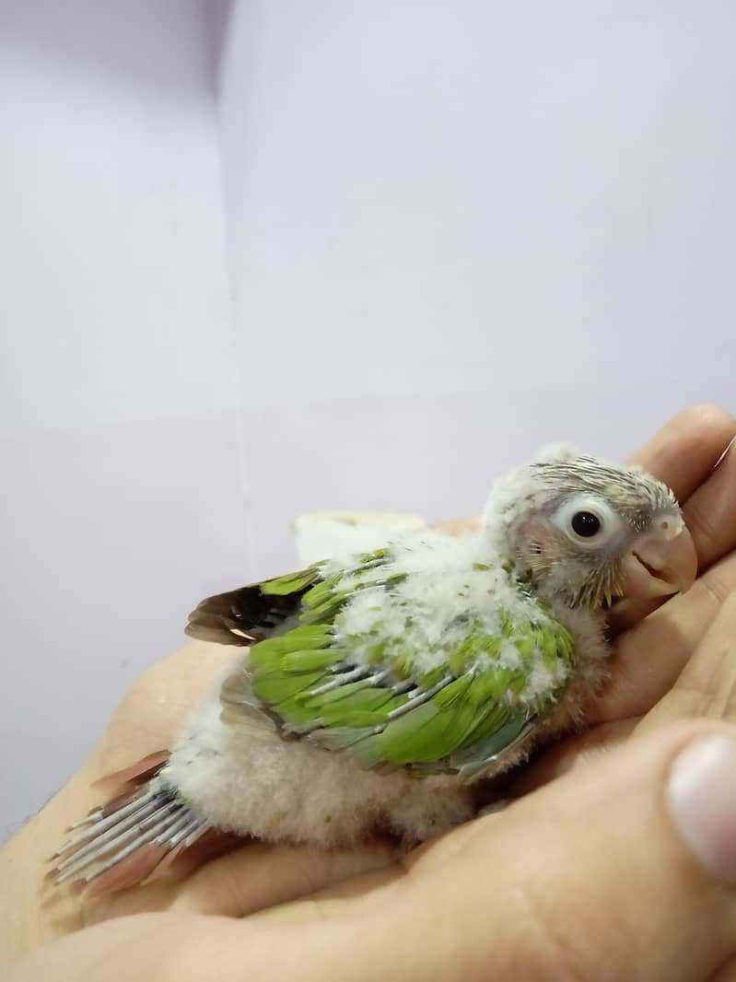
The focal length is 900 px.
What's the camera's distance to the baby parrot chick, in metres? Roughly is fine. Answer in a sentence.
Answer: The camera is 0.15 metres from the baby parrot chick.
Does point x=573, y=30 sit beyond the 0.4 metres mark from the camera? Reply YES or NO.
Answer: NO.
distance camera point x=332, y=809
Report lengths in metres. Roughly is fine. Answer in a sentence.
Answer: The camera is 0.15 metres from point x=332, y=809.
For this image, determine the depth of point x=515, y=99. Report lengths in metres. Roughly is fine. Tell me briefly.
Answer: About 0.22 metres.
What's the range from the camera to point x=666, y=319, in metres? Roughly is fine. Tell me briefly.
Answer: About 0.21 metres.
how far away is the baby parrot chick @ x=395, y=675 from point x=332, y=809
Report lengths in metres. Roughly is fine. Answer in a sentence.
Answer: They're about 0.03 metres apart.
